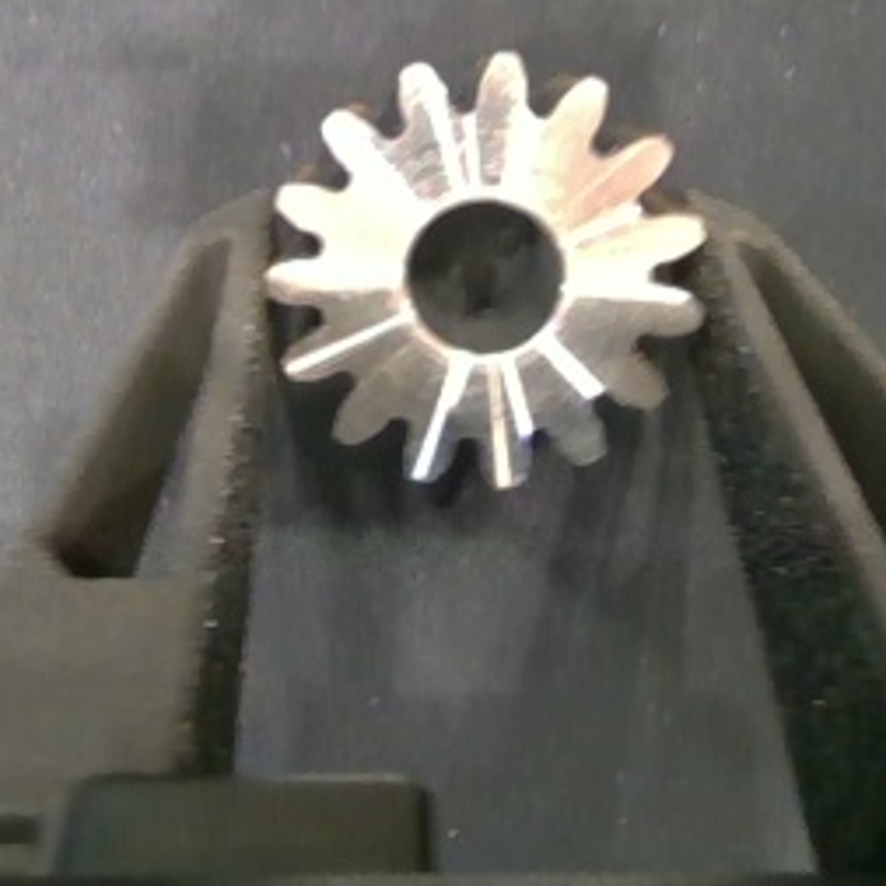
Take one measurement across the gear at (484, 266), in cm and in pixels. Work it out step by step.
True size ≈ 3.8 cm
Endpoints: (477, 438), (493, 60)
Size in pixels = √((493 − 477)² + (438 − 60)²) = 378 px
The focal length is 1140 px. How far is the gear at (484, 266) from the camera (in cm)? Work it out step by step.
Distance from the camera = focal length × true size ÷ size in pixels = 1140 × 3.8 ÷ 378 = 11.5 cm
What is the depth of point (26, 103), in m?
0.134
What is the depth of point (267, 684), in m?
0.146
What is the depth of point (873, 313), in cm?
13.4
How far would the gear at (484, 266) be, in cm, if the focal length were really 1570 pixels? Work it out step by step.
Distance from the camera = focal length × true size ÷ size in pixels = 1570 × 3.8 ÷ 378 = 15.8 cm
